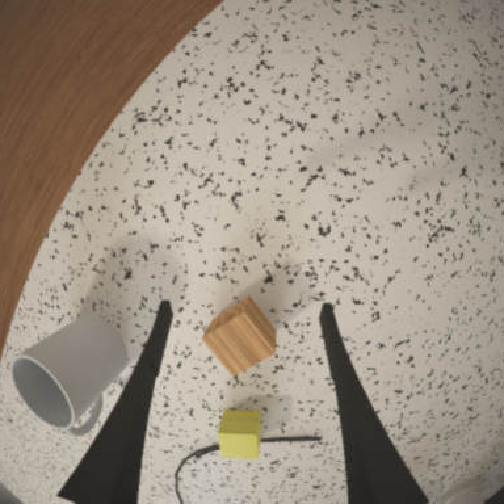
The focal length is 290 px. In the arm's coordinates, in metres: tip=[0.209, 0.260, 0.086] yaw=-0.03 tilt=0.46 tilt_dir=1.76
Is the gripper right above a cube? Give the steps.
Cube: pixel (240, 336)
Going straight down, the gripper lands at: (258, 272)
Offset right in the picture ≈ -0.009 m
Offset up in the picture ≈ -0.041 m
Picture right, in the arm's axes = (cos(yaw), sin(yaw)) = (cos(-0.03), sin(-0.03)) = (1.000, -0.030)
Picture up, in the arm's axes = (-sin(yaw), cos(yaw)) = (0.030, 1.000)
Move = offset right × picture right + offset up × picture up = -0.009 × (1.000, -0.030) + (-0.041) × (0.030, 1.000) = (-0.010, -0.041) m
Goal = tip + move = (0.209, 0.260) + (-0.010, -0.041) = (0.199, 0.219) m
Distance to move = √((-0.010)² + (-0.041)²) = 0.042 m
Lined up (within 0.02 m)? 0.042 ≥ 0.02, so no
